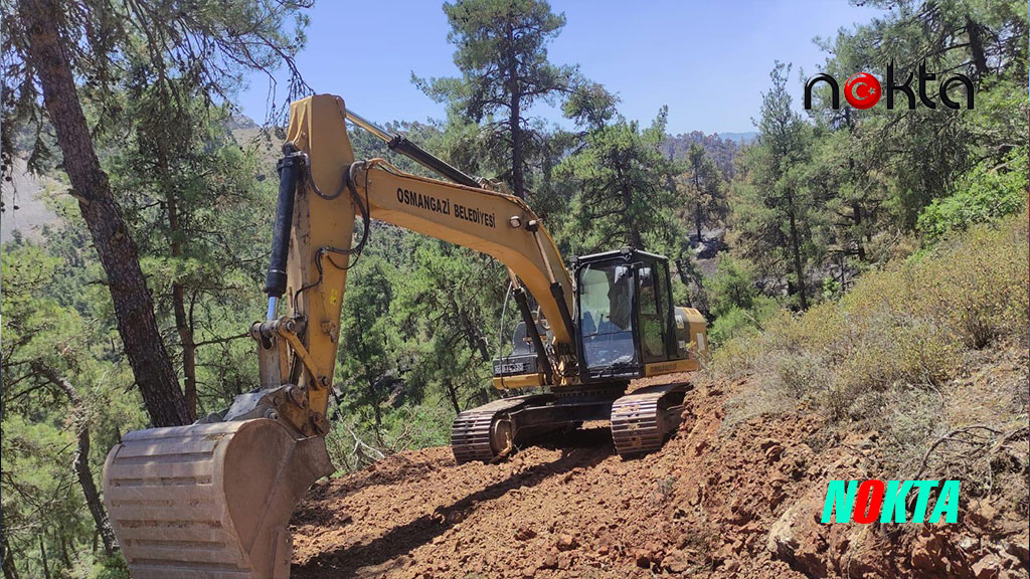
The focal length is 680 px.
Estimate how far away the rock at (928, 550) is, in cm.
321.5
